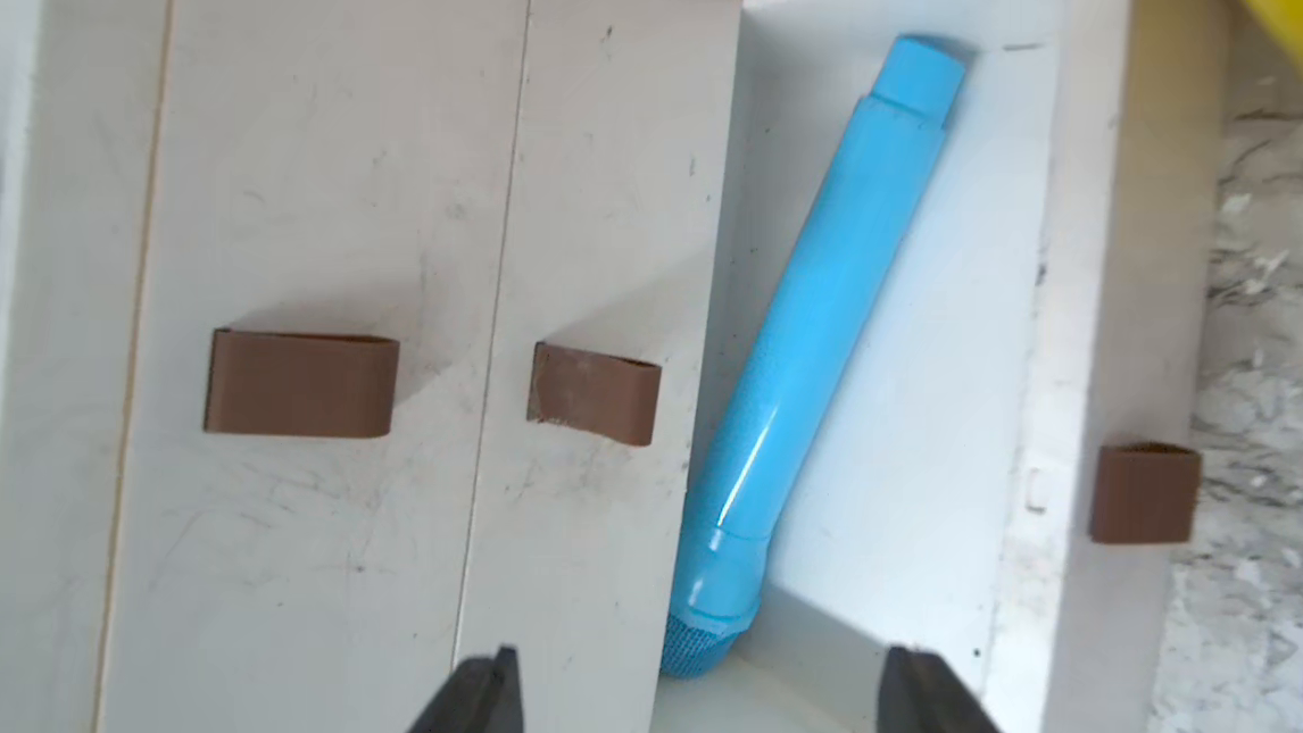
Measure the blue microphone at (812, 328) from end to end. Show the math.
Actual span ≈ 23.6 cm
Endpoints: (672, 677), (929, 39)
Span in the image = √((929 − 672)² + (677 − 39)²) = 688 px
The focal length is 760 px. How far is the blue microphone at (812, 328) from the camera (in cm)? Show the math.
Distance from the camera = focal length × actual span / span in the image = 760 × 23.6 / 688 = 26.1 cm
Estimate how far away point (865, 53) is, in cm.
29.0
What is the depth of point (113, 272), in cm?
14.7
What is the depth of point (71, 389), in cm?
14.4
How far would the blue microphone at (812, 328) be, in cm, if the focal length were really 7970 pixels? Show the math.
Distance from the camera = focal length × actual span / span in the image = 7970 × 23.6 / 688 = 273.4 cm
